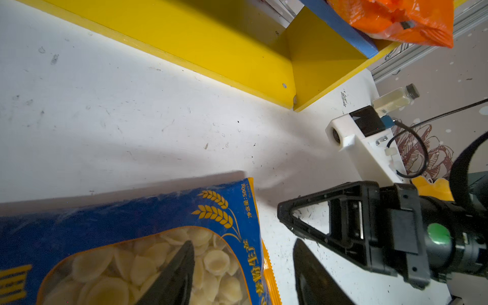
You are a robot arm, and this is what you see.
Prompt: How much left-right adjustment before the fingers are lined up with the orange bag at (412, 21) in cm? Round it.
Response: right by 15

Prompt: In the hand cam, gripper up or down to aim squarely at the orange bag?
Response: up

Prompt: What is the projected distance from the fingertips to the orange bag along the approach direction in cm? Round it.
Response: 11

